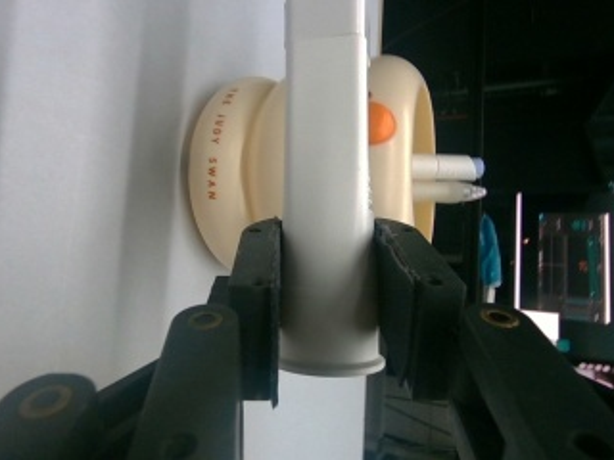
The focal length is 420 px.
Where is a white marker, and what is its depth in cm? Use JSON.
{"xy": [325, 192], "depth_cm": 8.6}
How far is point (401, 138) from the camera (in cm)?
14.9
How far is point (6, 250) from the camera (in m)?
0.12
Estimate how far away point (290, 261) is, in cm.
8.7
